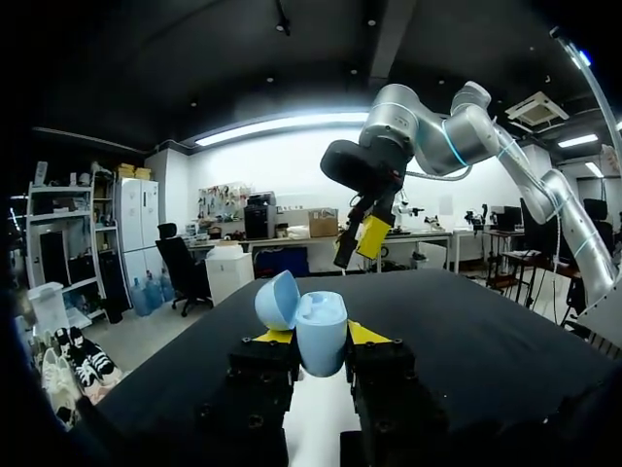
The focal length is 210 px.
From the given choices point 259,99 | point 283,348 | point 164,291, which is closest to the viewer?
point 283,348

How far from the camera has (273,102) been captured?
100.11 inches

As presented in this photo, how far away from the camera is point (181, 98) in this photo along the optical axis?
2125 mm

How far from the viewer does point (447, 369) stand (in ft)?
0.624

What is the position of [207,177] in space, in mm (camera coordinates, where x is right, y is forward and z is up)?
(-2148, 3159, 1231)

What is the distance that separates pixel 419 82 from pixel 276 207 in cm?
307.4

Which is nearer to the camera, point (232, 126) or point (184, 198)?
point (232, 126)

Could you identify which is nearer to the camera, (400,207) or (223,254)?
(223,254)

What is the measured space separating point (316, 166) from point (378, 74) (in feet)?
5.751

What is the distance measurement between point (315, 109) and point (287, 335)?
3.205m

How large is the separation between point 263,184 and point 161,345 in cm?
268.4

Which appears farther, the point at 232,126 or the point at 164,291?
the point at 232,126

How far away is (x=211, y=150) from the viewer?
122.72 inches

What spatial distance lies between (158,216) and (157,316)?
1.792 metres

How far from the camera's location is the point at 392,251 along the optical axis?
119.93 inches

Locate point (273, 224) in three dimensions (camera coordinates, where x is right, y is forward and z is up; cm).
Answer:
(-72.2, 280.0, 29.0)

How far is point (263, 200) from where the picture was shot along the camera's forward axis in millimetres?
2745

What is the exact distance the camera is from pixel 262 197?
2741mm

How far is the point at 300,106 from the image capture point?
2.550 metres

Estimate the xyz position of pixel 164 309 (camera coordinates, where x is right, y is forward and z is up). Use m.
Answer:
(-2.126, 2.002, -0.858)

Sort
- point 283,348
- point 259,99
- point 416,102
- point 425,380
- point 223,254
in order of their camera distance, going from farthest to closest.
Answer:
point 259,99 → point 223,254 → point 416,102 → point 425,380 → point 283,348

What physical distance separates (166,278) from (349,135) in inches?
140.37

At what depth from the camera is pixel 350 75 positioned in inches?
93.06
